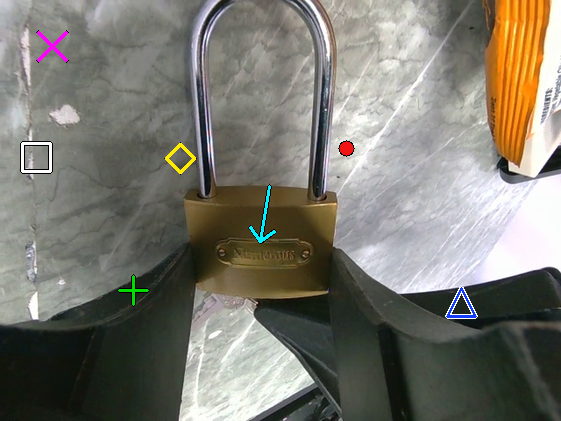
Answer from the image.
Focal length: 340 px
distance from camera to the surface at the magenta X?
approx. 3.4 inches

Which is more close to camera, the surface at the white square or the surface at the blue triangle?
the surface at the white square

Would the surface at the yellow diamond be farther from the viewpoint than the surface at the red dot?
no

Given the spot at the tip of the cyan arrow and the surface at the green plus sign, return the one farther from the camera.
the spot at the tip of the cyan arrow

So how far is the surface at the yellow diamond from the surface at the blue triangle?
approx. 5.0 inches

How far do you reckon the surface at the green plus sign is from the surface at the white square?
approx. 1.9 inches

